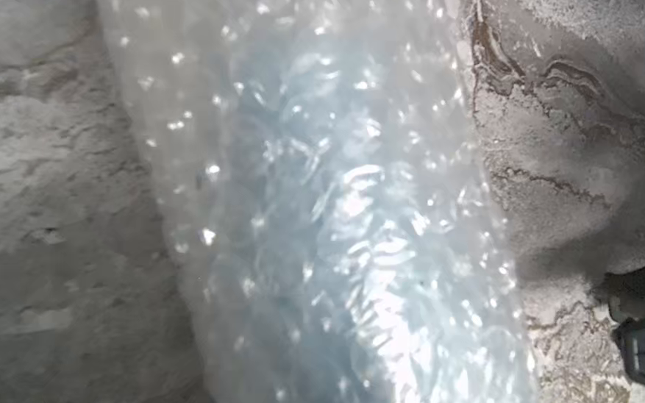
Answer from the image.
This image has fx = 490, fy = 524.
The depth at point (263, 8) is 86mm.
From the lens, point (87, 86) is about 140mm away.
In camera coordinates, point (20, 329) has a depth of 124mm.
The depth at point (339, 84) is 84mm.
From the lens, point (96, 143) is about 138mm away.
Ranking point (89, 49) and point (340, 317) by depth, the farther comes out as point (89, 49).
